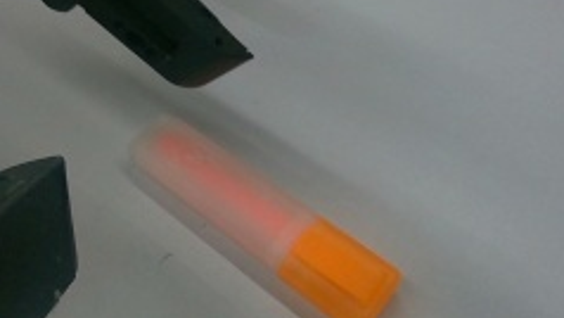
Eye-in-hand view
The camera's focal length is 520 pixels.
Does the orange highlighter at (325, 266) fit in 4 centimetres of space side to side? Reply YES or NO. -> YES
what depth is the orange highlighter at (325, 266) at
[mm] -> Roughly 168 millimetres from the viewpoint.
